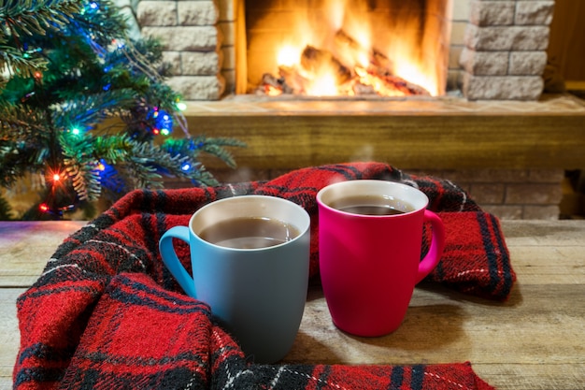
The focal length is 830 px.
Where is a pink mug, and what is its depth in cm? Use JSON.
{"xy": [373, 252], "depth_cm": 61.8}
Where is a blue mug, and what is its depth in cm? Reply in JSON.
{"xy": [247, 268], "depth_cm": 57.6}
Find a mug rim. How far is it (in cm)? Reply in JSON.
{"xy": [253, 196], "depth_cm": 65.4}
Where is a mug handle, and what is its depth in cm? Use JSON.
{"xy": [435, 245], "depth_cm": 66.8}
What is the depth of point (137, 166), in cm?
99.4
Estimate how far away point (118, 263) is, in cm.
66.7
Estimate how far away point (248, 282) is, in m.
0.580
